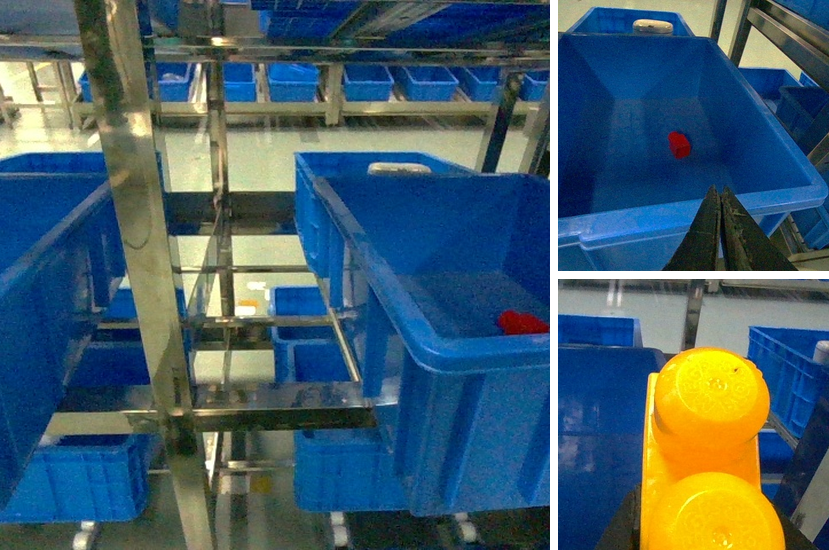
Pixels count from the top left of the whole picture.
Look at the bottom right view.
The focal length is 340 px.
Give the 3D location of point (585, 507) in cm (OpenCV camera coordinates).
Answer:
(-15.2, 13.1, 46.6)

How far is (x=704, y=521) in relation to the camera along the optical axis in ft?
0.21

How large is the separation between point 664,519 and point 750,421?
1.03 inches

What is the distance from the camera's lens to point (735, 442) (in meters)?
0.07

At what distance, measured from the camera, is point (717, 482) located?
67mm

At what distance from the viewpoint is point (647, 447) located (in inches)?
3.15

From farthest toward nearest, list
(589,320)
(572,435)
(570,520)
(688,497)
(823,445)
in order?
(589,320) > (572,435) > (570,520) > (823,445) > (688,497)

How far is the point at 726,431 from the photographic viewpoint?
70 mm

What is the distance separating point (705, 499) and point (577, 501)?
454mm

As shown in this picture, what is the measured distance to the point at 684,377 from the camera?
0.07 m

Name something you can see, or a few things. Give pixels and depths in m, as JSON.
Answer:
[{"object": "yellow block", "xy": [709, 496], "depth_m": 0.066}]

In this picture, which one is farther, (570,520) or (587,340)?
(587,340)

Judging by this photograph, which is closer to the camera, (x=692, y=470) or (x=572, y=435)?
(x=692, y=470)

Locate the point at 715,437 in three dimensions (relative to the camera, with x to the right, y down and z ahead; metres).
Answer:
(0.004, 0.005, 0.071)

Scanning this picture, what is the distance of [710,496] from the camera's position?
0.07 m

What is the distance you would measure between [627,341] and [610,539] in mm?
963

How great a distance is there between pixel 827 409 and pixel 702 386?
21.6cm

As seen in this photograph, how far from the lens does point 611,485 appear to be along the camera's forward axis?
50.7 cm
